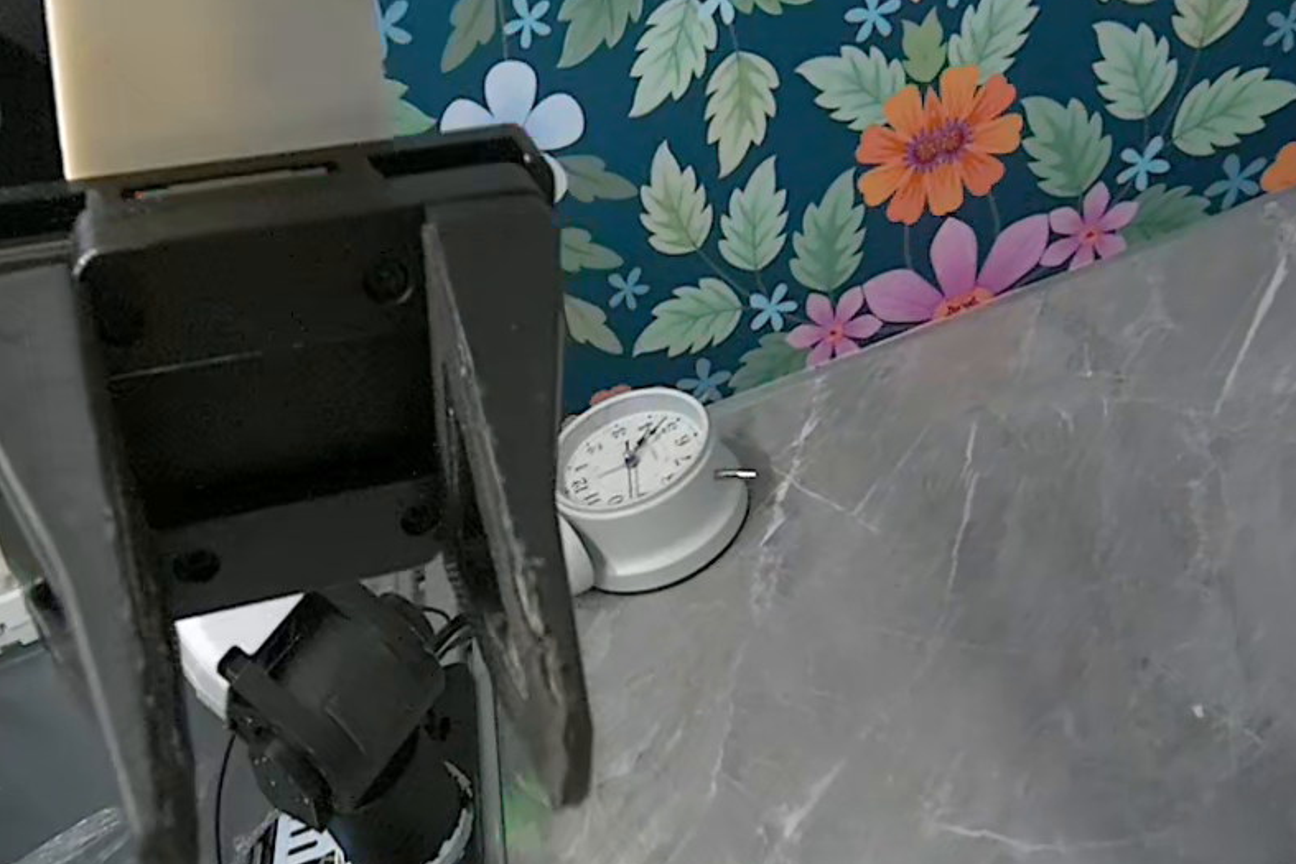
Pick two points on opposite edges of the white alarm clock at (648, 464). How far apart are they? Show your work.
True size ≈ 11.7 cm
Opposite edges: (638, 391), (667, 584)
Size in pixels = √((667 − 638)² + (584 − 391)²) = 195 px
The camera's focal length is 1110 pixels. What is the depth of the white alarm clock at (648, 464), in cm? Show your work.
Distance from the camera = focal length × true size ÷ size in pixels = 1110 × 11.7 ÷ 195 = 66.6 cm
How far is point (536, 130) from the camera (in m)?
0.690
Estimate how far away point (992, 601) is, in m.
0.530
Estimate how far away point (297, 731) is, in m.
0.450
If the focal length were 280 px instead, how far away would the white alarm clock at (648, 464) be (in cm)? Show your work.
Distance from the camera = focal length × true size ÷ size in pixels = 280 × 11.7 ÷ 195 = 16.8 cm
